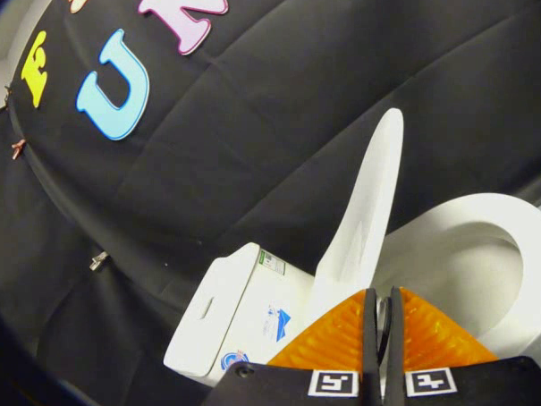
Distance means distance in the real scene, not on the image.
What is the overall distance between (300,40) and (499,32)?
0.453 ft

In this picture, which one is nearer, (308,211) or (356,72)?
(356,72)

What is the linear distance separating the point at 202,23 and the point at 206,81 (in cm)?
4.5

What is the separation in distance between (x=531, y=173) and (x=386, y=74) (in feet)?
0.560

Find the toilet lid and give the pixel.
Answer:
(362, 216)

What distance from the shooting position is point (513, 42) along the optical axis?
11.4cm

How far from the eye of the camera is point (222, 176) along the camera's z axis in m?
0.205

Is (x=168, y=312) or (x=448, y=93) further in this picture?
(x=168, y=312)

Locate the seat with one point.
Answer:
(536, 262)

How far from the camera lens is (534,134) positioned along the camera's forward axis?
149 millimetres

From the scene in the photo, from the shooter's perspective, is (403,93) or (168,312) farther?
(168,312)

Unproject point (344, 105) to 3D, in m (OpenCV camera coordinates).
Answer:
(0.043, -0.069, 0.163)

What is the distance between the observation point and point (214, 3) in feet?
0.457

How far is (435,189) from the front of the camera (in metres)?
0.185

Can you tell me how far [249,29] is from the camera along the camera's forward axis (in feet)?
0.482

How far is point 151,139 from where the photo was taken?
0.657ft

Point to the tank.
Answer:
(232, 308)

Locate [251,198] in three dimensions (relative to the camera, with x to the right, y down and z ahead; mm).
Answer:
(-14, -4, 210)

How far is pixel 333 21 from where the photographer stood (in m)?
0.135

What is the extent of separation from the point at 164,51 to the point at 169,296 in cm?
26.9
